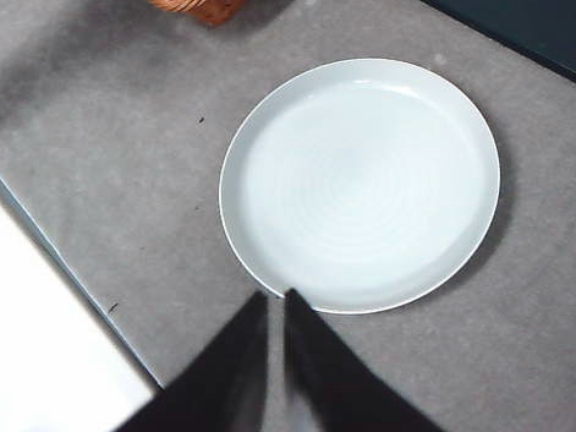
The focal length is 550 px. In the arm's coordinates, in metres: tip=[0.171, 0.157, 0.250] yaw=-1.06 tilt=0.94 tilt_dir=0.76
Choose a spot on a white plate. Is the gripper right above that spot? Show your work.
White plate: at (360, 174)
Spot straight below the gripper: (400, 424)
Offset right in the picture ≈ -0.009 m
Offset up in the picture ≈ 0.156 m
Picture right, in the arm's axes = (cos(yaw), sin(yaw)) = (cos(-1.06), sin(-1.06)) = (0.489, -0.872)
Picture up, in the arm's axes = (-sin(yaw), cos(yaw)) = (0.872, 0.489)
Move = offset right · picture right + offset up · picture up = -0.009 · (0.489, -0.872) + 0.156 · (0.872, 0.489) = (0.132, 0.084) m
New position = tip + move = (0.171, 0.157) + (0.132, 0.084) = (0.303, 0.241) m
Length of the move = √(0.132² + 0.084²) = 0.156 m
Lined up (within 0.02 m)? 0.156 ≥ 0.02, so no
